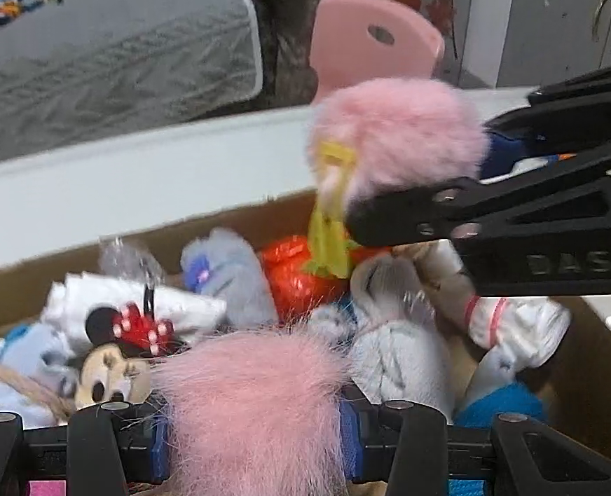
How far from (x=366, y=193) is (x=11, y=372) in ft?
0.49

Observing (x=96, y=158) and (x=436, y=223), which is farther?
(x=96, y=158)

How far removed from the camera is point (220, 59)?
988 mm

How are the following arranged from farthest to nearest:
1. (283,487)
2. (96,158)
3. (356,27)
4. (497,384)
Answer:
(356,27), (96,158), (497,384), (283,487)

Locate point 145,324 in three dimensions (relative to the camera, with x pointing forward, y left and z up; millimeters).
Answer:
(174, 55, -26)

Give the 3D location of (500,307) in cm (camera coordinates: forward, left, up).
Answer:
(22.8, -9.0, -2.7)

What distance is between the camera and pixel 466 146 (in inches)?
6.21

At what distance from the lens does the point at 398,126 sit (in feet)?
0.52

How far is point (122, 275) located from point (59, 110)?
0.86m

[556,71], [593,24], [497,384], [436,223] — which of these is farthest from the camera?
[556,71]

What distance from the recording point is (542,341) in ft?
0.70

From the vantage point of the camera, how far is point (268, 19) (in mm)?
998

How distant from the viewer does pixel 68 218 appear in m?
0.33

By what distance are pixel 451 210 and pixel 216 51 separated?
3.051ft

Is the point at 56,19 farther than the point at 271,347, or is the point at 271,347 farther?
the point at 56,19

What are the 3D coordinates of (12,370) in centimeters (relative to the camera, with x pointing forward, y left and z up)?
(17.7, 11.3, -4.8)

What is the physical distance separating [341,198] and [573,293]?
0.271 feet

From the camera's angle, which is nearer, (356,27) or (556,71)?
(356,27)

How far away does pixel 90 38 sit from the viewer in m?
0.86

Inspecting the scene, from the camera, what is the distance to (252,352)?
126mm

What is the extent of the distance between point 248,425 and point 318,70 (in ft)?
2.70

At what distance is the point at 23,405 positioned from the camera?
0.556ft

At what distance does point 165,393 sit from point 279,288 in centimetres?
13.5
